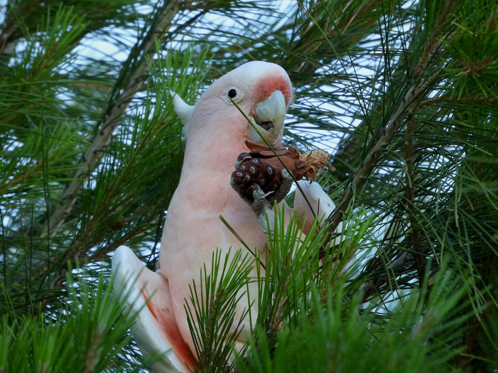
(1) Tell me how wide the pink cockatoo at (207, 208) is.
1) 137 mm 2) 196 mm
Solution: 1
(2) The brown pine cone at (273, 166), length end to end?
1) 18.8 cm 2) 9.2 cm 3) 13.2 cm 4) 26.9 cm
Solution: 2
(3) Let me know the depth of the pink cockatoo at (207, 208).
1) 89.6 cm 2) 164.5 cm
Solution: 1
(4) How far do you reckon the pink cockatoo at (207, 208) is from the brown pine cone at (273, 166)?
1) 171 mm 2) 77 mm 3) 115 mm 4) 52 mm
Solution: 3
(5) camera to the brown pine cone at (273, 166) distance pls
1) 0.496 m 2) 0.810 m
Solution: 2
